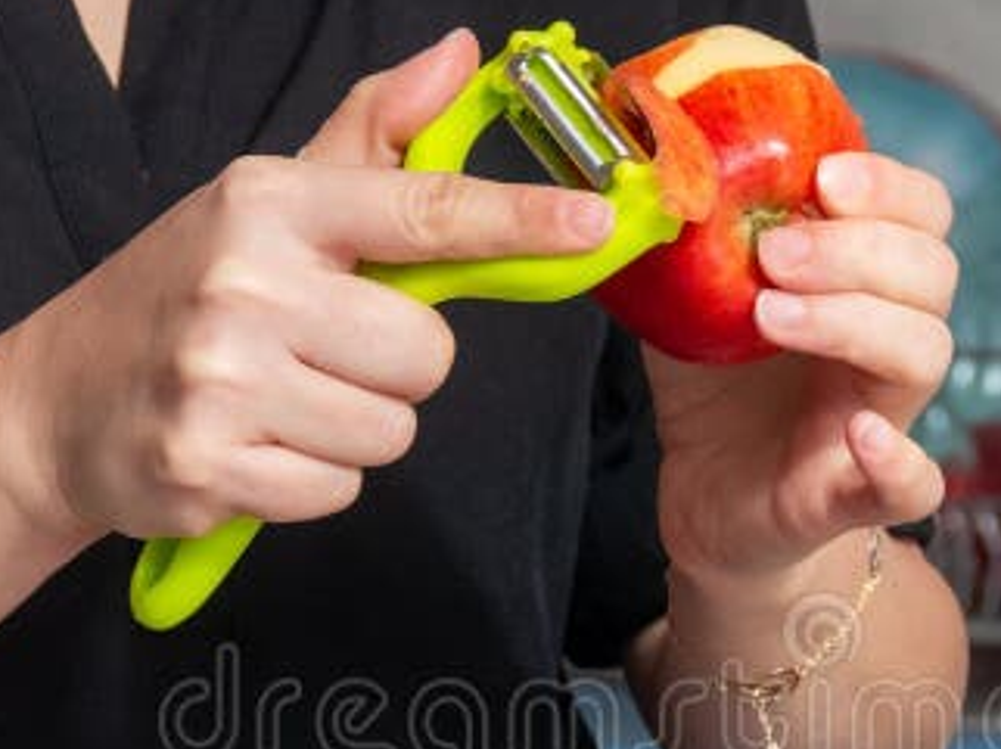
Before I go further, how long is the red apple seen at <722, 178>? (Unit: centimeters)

8.0 cm

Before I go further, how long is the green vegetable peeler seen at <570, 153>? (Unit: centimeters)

16.1 cm

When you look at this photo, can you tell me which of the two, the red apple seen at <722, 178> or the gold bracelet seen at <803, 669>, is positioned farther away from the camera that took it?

the gold bracelet

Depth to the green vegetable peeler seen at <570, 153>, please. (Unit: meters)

1.131 m

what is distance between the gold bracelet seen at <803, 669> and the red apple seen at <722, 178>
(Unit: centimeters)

23.8 cm

